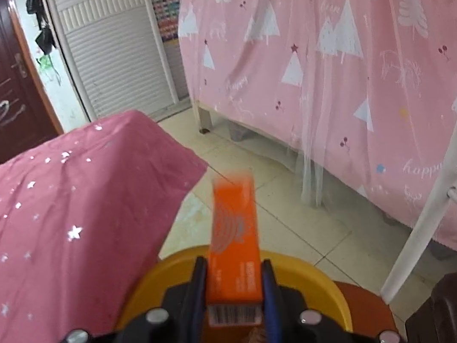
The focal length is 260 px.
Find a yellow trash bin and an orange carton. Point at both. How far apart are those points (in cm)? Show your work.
Yellow trash bin: pixel (318, 278), depth ≈ 23.7 cm
Orange carton: pixel (234, 244), depth ≈ 11.5 cm
Difference across the image ≈ 9.7 cm
Depth difference = 23.7 − 11.5 = 12.2 cm
Straight-line distance = √(difference across the image² + depth difference²) = √(9.7² + 12.2²) = 15.6 cm
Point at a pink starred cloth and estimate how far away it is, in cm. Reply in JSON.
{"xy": [36, 210], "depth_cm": 20.5}
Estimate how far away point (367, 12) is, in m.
0.572
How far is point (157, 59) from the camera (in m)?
1.845
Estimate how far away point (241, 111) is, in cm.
127.6
